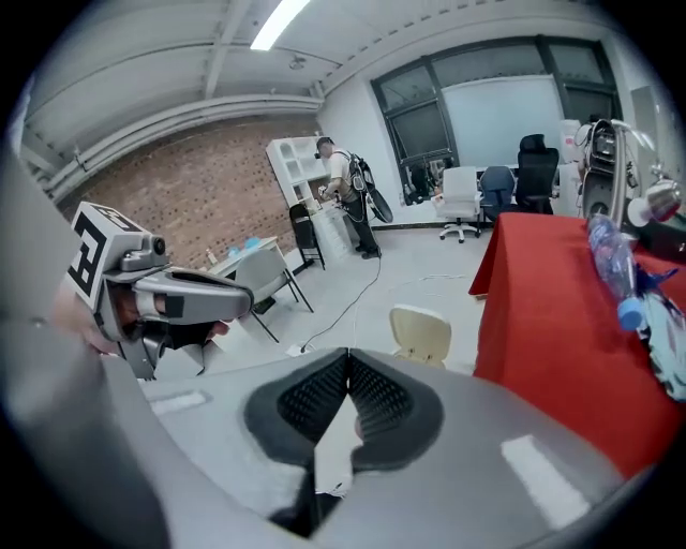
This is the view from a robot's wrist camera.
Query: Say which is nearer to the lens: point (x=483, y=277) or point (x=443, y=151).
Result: Point (x=483, y=277)
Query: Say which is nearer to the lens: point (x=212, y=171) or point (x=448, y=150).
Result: Point (x=212, y=171)
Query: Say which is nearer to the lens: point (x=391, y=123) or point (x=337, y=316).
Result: Point (x=337, y=316)
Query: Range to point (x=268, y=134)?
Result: 1.82 metres
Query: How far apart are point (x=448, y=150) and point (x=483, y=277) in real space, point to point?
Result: 2.38 metres
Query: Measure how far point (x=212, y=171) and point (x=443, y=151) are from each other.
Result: 3.10 metres
